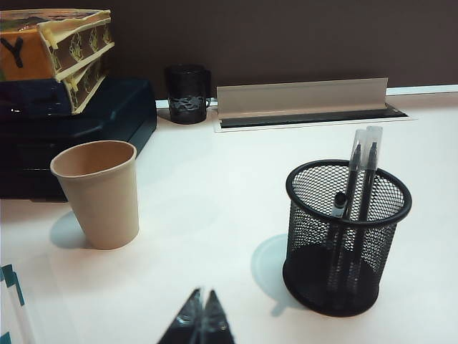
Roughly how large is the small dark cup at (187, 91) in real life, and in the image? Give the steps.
True span: about 11.3 cm
Edges: (187, 64), (187, 123)
Span in the image = 123 - 64 = 59 px
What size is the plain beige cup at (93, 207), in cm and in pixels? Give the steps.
True span: about 10.9 cm
Edges: (92, 142), (95, 248)
Span in the image = sqrt((95 - 92)^2 + (248 - 142)^2) = 106 px
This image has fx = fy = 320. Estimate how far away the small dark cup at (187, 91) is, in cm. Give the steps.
Distance from the camera = focal length * true span / span in the image = 320 * 11.3 / 59 = 61.3 cm
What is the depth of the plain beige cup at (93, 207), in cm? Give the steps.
Distance from the camera = focal length * true span / span in the image = 320 * 10.9 / 106 = 32.9 cm
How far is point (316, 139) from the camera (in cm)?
56.7
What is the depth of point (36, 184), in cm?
40.3
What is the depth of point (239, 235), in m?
0.35
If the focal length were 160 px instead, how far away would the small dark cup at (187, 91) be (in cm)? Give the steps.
Distance from the camera = focal length * true span / span in the image = 160 * 11.3 / 59 = 30.6 cm
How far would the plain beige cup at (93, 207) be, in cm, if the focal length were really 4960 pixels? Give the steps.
Distance from the camera = focal length * true span / span in the image = 4960 * 10.9 / 106 = 510.0 cm
